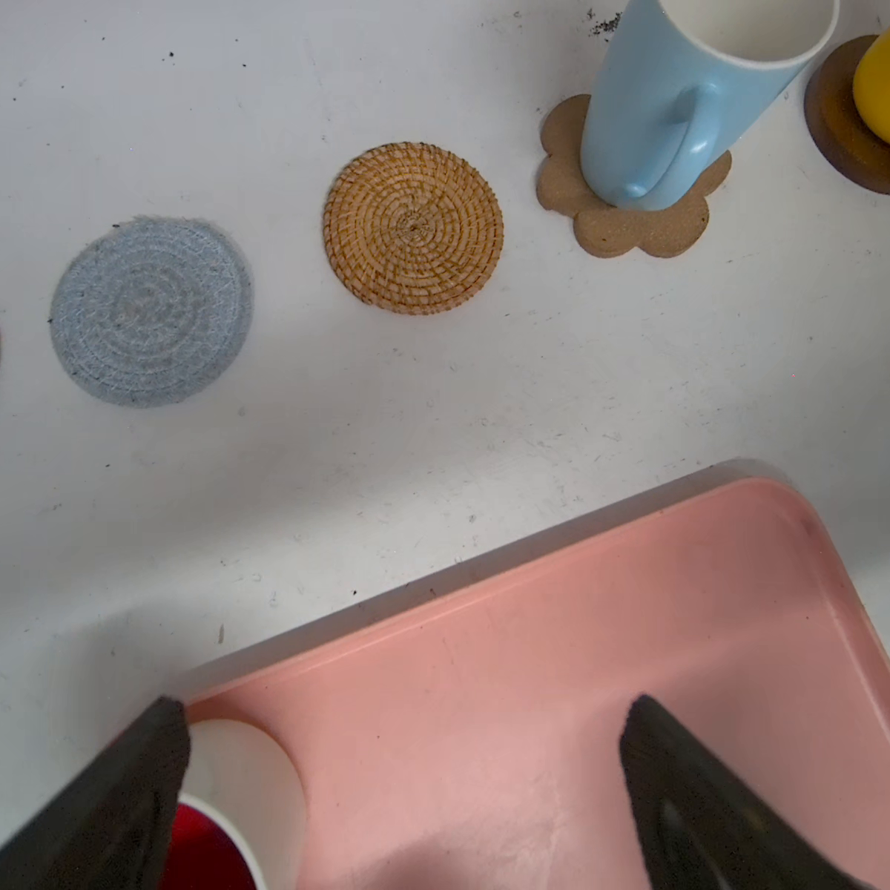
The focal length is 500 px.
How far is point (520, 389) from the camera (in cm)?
28.4
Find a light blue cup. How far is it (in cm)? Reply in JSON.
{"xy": [702, 60], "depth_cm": 20.5}
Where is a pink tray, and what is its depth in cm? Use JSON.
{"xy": [445, 724], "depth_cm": 24.1}
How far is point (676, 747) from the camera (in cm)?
7.9
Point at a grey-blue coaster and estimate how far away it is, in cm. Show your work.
Position in the image: (148, 322)
Edge pixels: (66, 369), (239, 255)
Span in the image = sqrt((239 - 66)^2 + (369 - 255)^2) = 207 px
Physical span: about 10.8 cm
Distance = focal length * physical span / span in the image = 500 * 10.8 / 207 = 26.1 cm
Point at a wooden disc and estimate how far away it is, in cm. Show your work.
Position in the image: (411, 208)
Edge pixels: (323, 228), (502, 228)
Span in the image = 502 - 323 = 179 px
Physical span: about 10.7 cm
Distance = focal length * physical span / span in the image = 500 * 10.7 / 179 = 29.9 cm
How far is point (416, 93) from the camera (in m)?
0.324
